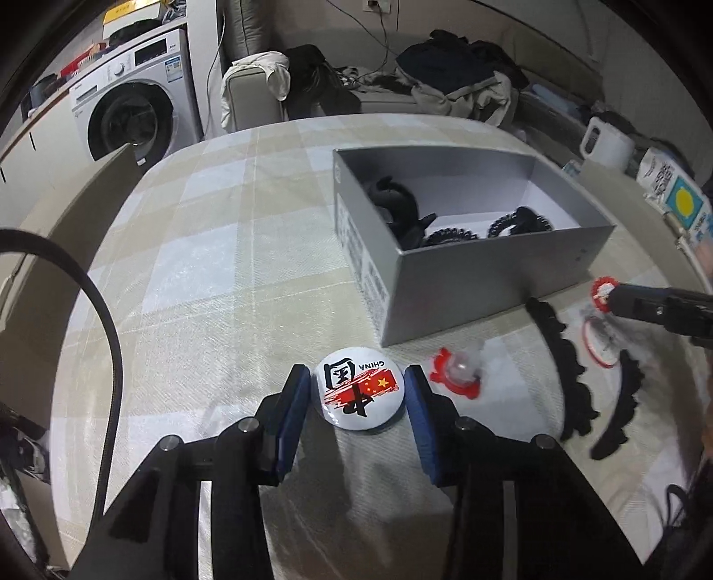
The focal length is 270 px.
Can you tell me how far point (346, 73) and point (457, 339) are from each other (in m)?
1.377

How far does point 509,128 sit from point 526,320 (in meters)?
1.508

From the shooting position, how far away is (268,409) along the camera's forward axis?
0.288 feet

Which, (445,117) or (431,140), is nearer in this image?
(431,140)

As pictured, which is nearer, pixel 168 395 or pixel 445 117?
pixel 168 395

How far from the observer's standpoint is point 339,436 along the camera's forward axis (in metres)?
0.112

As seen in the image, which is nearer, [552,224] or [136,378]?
[136,378]

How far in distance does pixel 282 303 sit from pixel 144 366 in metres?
0.097

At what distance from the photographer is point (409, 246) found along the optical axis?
15.3 cm

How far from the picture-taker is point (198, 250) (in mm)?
184

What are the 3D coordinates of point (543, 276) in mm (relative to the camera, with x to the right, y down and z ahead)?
(113, -17, 137)

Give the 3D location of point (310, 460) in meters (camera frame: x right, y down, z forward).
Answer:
(-0.020, 0.068, 0.105)

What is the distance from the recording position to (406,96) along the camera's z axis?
94.0 cm

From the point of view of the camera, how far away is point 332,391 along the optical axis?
0.384ft

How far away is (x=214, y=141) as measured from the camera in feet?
1.145

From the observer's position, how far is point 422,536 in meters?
0.083

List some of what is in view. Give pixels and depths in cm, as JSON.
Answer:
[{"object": "desk", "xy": [214, 267], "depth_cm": 17.3}, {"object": "black scalloped headband", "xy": [561, 356], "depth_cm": 12.9}, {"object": "round badge", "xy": [359, 387], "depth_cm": 11.8}]

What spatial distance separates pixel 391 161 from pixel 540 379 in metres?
0.161
